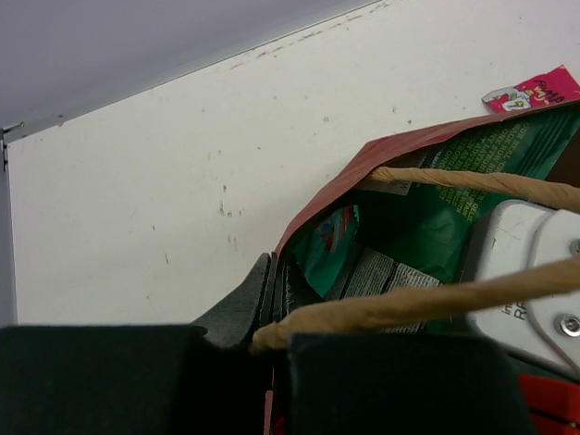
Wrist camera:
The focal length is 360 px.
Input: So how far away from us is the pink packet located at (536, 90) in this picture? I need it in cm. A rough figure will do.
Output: 44 cm
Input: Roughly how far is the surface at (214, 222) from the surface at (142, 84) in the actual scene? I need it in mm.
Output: 258 mm
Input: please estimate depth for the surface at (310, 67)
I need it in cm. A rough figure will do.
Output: 51 cm
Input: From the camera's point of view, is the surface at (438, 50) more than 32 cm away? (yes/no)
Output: yes
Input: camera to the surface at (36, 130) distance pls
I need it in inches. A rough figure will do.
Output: 22 in
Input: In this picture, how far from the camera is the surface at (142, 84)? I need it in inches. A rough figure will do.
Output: 22 in
